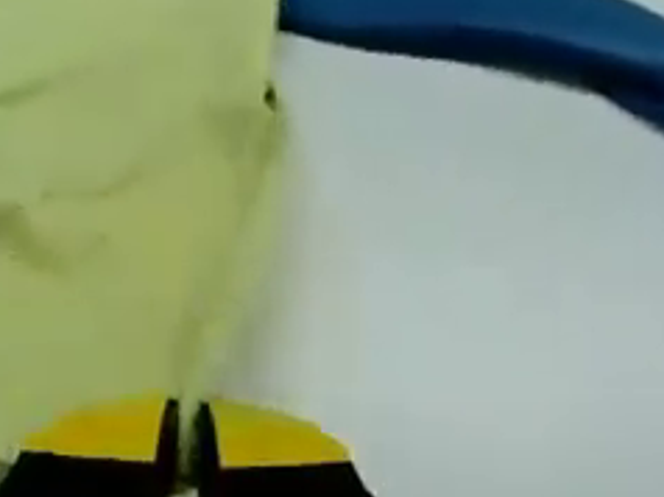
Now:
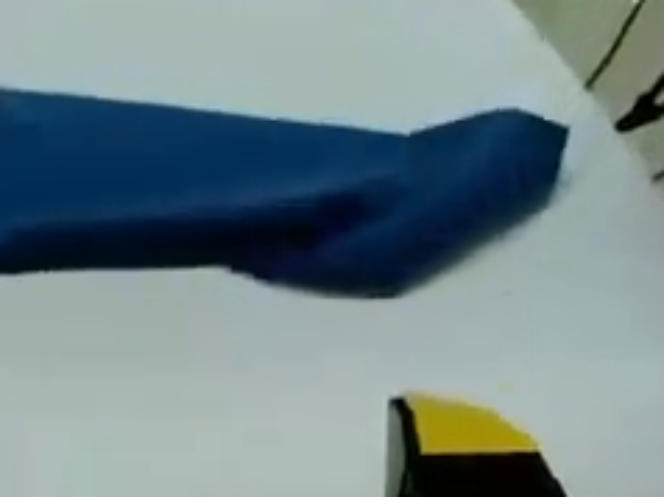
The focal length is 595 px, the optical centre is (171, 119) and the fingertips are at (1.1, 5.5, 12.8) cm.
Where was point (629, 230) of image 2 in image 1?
out of view
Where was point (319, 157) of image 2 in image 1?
[661, 39]
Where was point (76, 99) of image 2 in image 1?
out of view
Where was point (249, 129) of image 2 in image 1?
[603, 0]
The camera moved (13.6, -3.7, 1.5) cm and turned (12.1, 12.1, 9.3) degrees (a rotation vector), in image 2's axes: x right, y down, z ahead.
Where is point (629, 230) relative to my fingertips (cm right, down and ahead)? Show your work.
Match in image 1: out of view, so can't triangulate
Estimated depth ~ 17.6 cm
Right of the camera ~ 17.6 cm
Down from the camera ~ 4.3 cm
Offset = (right, down, depth) - fingertips = (17.6, 4.3, 17.6) - (1.1, 5.5, 12.8) = (16.5, -1.2, 4.8) cm
If I closed now, would that point be between the fingertips? no
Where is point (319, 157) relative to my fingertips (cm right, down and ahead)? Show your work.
Match in image 1: (661, 39)
Lens distortion: too large to triangulate
Estimated depth ~ 23.7 cm
Right of the camera = (x - centre x) * depth / focal length = (319 - 171) * 23.7 / 595 = 5.9 cm
Down from the camera = (y - centre y) * depth / focal length = (157 - 119) * 23.7 / 595 = 1.5 cm
Offset = (right, down, depth) - fingertips = (5.9, 1.5, 23.7) - (1.1, 5.5, 12.8) = (4.8, -4.0, 10.9) cm
If I closed now, would that point be between the fingertips? no
